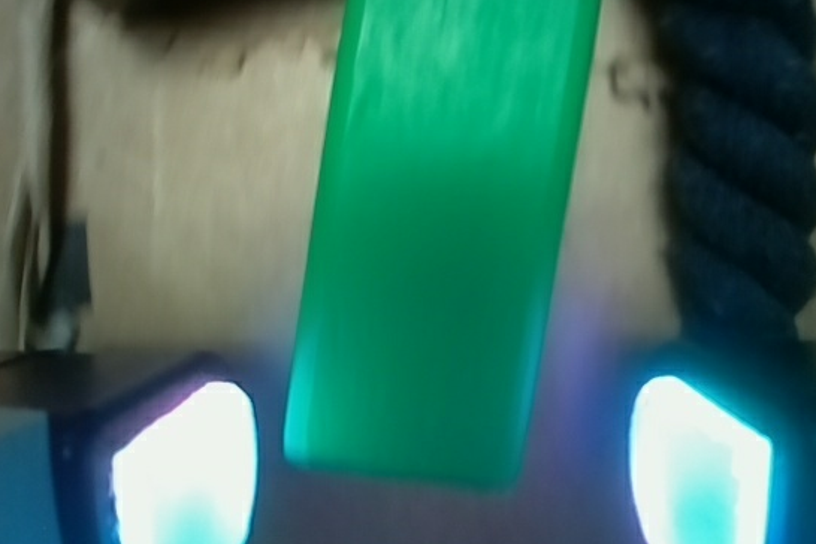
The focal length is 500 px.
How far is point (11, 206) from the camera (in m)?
0.066
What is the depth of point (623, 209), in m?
0.066
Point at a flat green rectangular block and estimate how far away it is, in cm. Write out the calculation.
Position in the image: (446, 218)
Edges: (317, 193), (562, 234)
Apparent size = √((562 − 317)² + (234 − 193)²) = 248 px
Physical size ≈ 2.7 cm
Depth = focal length × physical size / apparent size = 500 × 2.7 / 248 = 5.4 cm
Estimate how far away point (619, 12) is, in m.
0.066
